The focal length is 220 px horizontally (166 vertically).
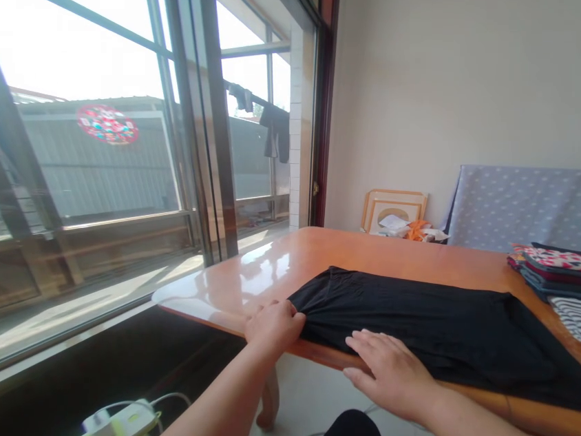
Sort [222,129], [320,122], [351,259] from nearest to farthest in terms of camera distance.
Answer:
[351,259] < [222,129] < [320,122]

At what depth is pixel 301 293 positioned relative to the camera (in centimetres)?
55.4

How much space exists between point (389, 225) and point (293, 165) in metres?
0.99

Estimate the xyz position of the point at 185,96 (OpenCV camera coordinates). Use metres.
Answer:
(-0.339, -0.550, 0.868)

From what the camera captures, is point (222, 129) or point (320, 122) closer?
point (222, 129)

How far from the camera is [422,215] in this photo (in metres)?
1.53

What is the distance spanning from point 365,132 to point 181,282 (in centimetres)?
165.7

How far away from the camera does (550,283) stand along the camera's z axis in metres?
0.41

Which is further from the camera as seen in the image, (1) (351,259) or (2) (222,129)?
(2) (222,129)

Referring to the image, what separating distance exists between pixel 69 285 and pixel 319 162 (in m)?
2.55

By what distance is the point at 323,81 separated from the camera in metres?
1.40

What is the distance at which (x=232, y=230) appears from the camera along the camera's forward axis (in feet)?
3.48

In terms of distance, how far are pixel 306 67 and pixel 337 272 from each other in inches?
66.45

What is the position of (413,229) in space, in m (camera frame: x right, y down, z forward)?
(0.884, 0.109, 1.425)

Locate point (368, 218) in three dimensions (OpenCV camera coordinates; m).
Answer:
(0.656, 0.003, 1.749)

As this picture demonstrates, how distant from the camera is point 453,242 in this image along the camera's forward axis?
4.228 ft

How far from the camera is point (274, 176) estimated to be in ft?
12.21

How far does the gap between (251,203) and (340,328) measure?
2011mm

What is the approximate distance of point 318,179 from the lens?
1648 mm

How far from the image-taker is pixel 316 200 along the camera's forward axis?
172.2 cm

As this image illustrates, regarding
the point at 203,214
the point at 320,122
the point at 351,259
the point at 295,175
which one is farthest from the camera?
the point at 295,175

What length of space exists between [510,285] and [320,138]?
1.52 metres
